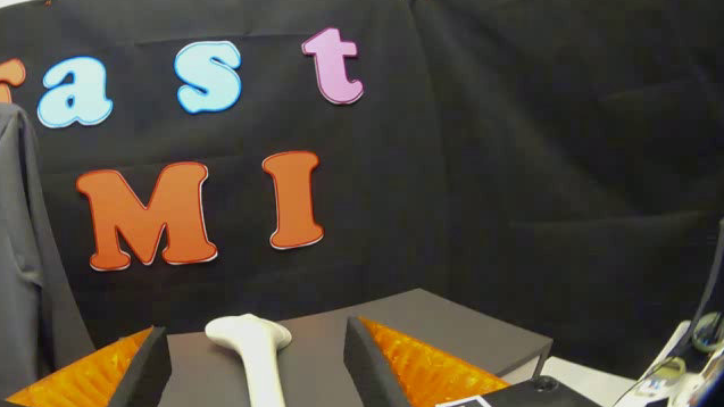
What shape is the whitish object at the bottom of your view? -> It is long and narrow, with a wider, rounded end a bit like a bone's.
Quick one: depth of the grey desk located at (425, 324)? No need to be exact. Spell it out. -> Five hundred eighty-five millimetres.
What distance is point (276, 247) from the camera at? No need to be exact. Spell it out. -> One thousand one hundred thirty-nine millimetres.
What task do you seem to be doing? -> Possibly reaching for a whitish object
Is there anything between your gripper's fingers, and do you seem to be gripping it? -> A whitish object is between my fingers, but there are visible gaps on both sides, so I don't seem to be gripping it.
